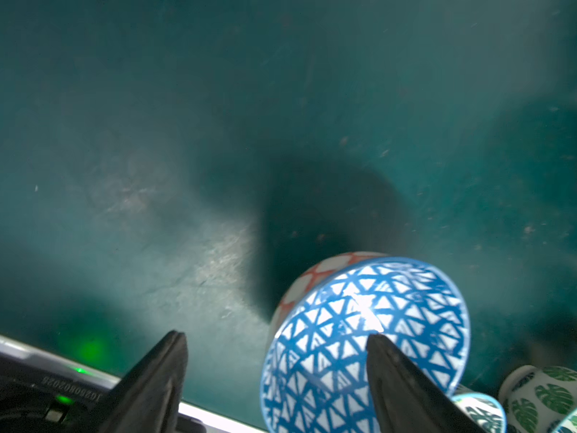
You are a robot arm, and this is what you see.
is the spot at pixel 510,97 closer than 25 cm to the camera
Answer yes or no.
yes
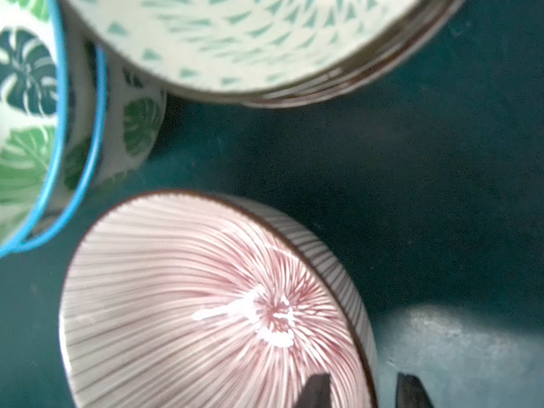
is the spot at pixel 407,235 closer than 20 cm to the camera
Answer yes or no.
yes
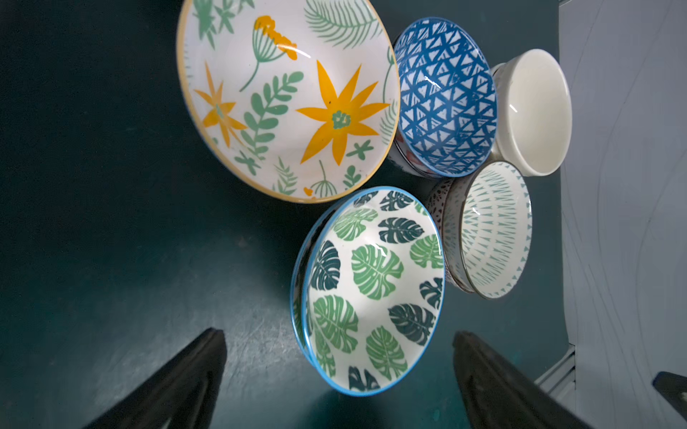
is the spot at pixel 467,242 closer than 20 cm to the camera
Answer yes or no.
no
